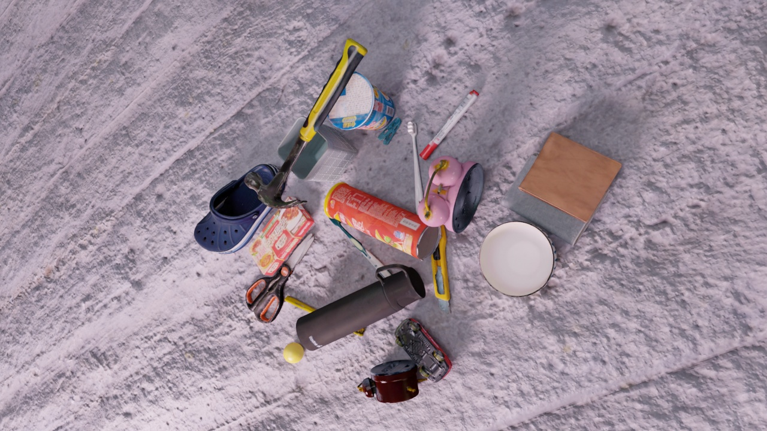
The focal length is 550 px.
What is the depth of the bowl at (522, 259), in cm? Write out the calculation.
Edge pixels: (479, 258), (555, 258)
Physical size across the line of sight ≈ 12.0 cm
Size in the image = 555 − 479 = 76 px
Distance from the camera = focal length × physical size ÷ size in the image = 550 × 12.0 ÷ 76 = 86.8 cm
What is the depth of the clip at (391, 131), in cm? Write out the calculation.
Edge pixels: (400, 118), (382, 141)
Physical size across the line of sight ≈ 5.3 cm
Size in the image = √((400 − 382)² + (141 − 118)²) = 29 px
Distance from the camera = focal length × physical size ÷ size in the image = 550 × 5.3 ÷ 29 = 100.5 cm
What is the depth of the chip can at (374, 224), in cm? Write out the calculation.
Edge pixels: (327, 193), (437, 245)
Physical size across the line of sight ≈ 21.5 cm
Size in the image = √((437 − 327)² + (245 − 193)²) = 122 px
Distance from the camera = focal length × physical size ÷ size in the image = 550 × 21.5 ÷ 122 = 96.9 cm
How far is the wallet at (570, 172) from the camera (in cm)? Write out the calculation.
Edge pixels: (536, 158), (606, 192)
Physical size across the line of sight ≈ 11.6 cm
Size in the image = √((606 − 536)² + (192 − 158)²) = 78 px
Distance from the camera = focal length × physical size ÷ size in the image = 550 × 11.6 ÷ 78 = 81.8 cm
